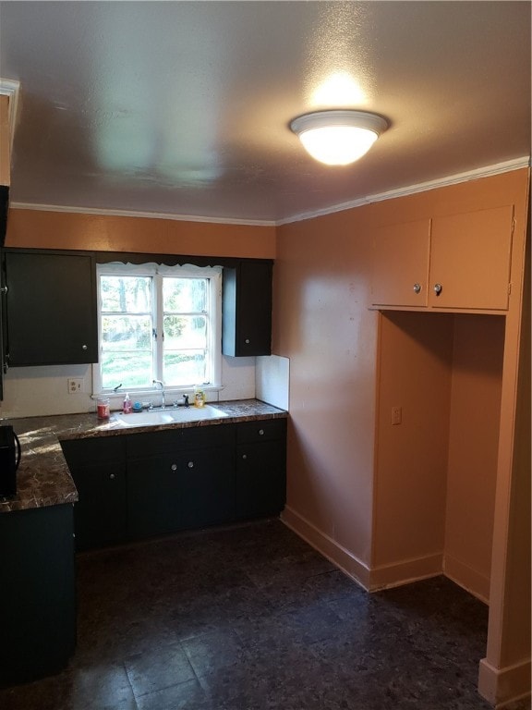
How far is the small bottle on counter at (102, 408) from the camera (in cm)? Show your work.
Edge pixels: (103, 398), (103, 420)
Real span: about 15.9 cm
Apparent span = 420 - 398 = 22 px
Focal length: about 550 px
Depth = focal length * real span / apparent span = 550 * 15.9 / 22 = 397.5 cm
